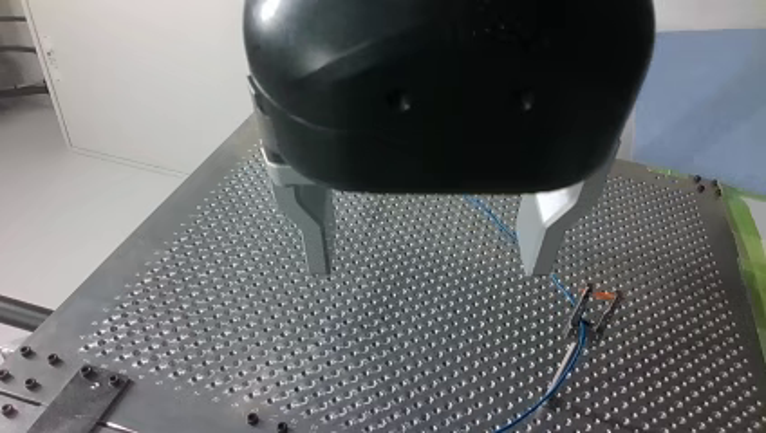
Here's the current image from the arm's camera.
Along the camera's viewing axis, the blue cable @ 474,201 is 84.2 cm out.
